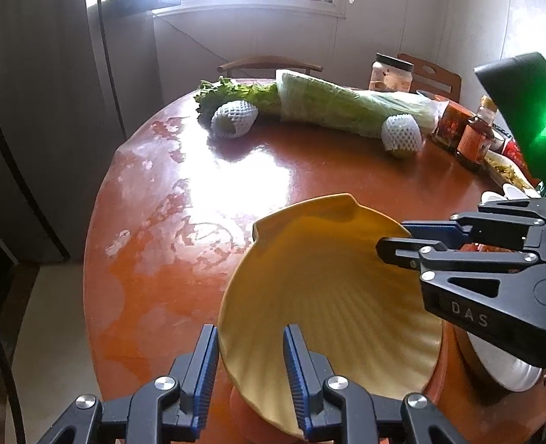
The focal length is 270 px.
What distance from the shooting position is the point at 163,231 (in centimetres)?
23.1

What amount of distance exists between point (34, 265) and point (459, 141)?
5.781ft

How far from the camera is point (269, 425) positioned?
0.410ft

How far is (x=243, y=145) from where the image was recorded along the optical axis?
0.354m

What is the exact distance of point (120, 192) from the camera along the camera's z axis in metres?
0.271

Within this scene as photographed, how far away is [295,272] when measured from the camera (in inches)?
6.24

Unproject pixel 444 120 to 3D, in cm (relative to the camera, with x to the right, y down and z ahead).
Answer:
(33.7, -21.2, 42.3)

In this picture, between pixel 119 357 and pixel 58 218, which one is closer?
pixel 119 357

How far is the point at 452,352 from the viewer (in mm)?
164

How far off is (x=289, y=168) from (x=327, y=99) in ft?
0.473

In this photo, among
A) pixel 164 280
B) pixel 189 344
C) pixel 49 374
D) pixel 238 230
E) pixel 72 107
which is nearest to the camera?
pixel 189 344

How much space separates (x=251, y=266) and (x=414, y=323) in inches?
4.51

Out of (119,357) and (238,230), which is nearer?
(119,357)

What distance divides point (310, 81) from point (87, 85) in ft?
2.034

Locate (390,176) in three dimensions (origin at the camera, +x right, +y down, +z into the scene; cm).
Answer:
(15.8, -6.5, 33.4)

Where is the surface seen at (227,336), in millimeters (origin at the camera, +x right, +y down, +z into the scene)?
(-21, 53, 114)

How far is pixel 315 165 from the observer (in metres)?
0.329

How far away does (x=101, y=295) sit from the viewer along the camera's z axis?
17.6cm

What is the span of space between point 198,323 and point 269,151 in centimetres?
24.4

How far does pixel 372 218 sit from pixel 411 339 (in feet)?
0.278

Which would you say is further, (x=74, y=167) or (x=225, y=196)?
(x=74, y=167)

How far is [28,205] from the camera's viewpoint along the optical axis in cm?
75.9

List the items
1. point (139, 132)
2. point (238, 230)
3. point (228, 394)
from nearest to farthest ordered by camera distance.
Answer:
point (228, 394), point (238, 230), point (139, 132)
